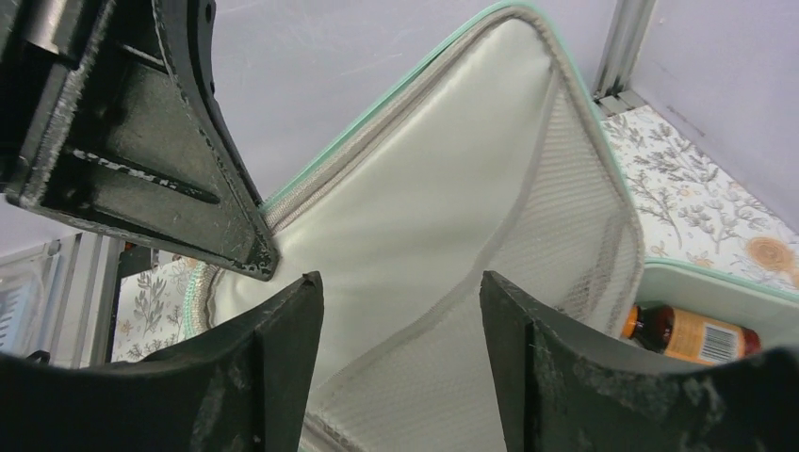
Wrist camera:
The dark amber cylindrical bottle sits 278 mm from the gripper's fingertips.
